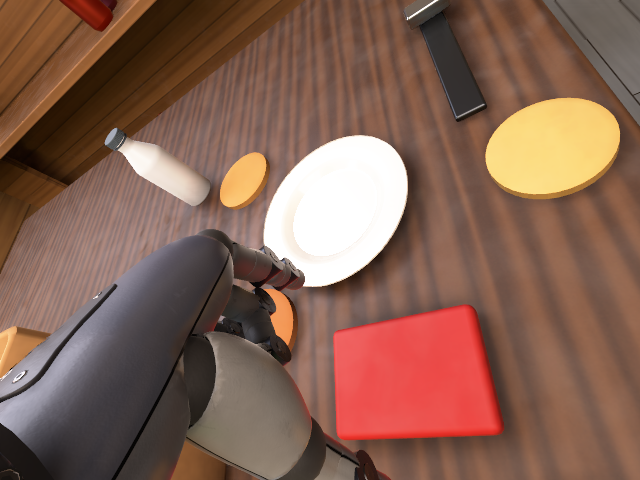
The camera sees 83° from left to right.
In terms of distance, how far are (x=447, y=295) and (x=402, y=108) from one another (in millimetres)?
224

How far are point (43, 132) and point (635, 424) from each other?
6.305ft

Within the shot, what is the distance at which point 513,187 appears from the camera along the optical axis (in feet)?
0.943

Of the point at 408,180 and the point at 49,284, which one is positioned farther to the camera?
the point at 49,284

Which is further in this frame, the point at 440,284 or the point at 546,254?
the point at 440,284

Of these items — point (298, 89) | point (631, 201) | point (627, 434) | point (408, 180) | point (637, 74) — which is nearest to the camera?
point (627, 434)

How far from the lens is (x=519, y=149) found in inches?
11.64

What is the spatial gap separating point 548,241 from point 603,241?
32mm

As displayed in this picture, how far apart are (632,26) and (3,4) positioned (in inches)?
72.93

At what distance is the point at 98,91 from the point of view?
4.442ft

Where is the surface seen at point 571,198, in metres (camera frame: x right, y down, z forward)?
(0.186, -0.031, 0.268)

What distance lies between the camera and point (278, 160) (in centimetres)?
50.2

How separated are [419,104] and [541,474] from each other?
33.8 centimetres

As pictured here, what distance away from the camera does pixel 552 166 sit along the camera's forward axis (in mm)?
275

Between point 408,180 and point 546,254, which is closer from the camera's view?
point 546,254

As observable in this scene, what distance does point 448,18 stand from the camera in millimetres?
425

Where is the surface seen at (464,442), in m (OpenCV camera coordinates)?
(0.097, 0.135, 0.243)

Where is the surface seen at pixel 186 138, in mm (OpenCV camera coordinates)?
(-261, -198, 709)

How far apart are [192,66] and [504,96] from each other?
4.072ft

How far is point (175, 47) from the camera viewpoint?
1.233 m

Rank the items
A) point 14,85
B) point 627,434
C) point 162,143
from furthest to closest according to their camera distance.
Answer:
1. point 14,85
2. point 162,143
3. point 627,434

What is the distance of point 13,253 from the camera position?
42.36 inches

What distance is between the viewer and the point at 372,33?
50.0 centimetres
